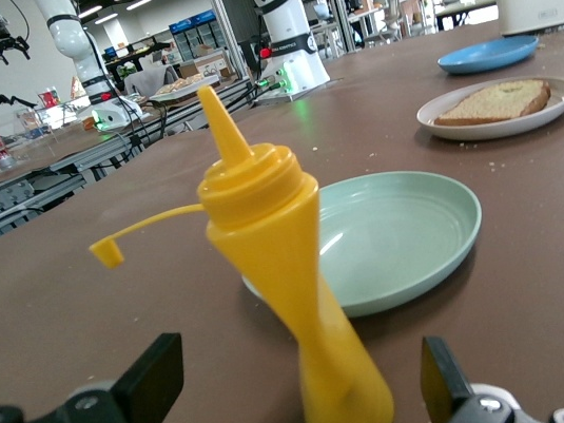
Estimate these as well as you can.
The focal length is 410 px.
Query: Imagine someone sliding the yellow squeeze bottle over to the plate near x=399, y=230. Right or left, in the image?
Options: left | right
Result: right
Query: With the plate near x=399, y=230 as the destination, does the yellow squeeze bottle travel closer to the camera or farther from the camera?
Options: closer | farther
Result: farther
